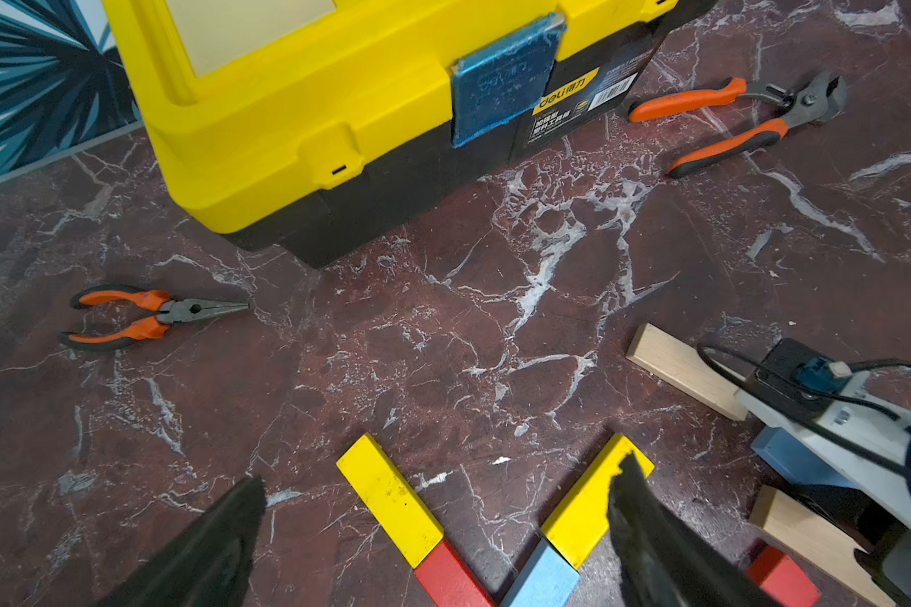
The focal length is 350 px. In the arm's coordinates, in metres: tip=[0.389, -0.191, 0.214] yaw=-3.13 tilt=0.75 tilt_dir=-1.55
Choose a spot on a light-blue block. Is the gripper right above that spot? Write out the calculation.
Light-blue block: at (548, 579)
Spot straight below the gripper: (436, 428)
Offset right in the image ≈ 0.078 m
Offset up in the image ≈ -0.092 m
Image right, in the arm's axes = (cos(yaw), sin(yaw)) = (cos(-3.13), sin(-3.13)) = (-1.000, -0.012)
Image up, in the arm's axes = (-sin(yaw), cos(yaw)) = (0.012, -1.000)
Move = offset right · image right + offset up · image up = 0.078 · (-1.000, -0.012) + (-0.092) · (0.012, -1.000) = (-0.079, 0.091) m
Target = tip + move = (0.389, -0.191) + (-0.079, 0.091) = (0.310, -0.100) m
Length of the move = √((-0.079)² + 0.091²) = 0.121 m
Lined up (within 0.02 m)? 0.121 ≥ 0.02, so no
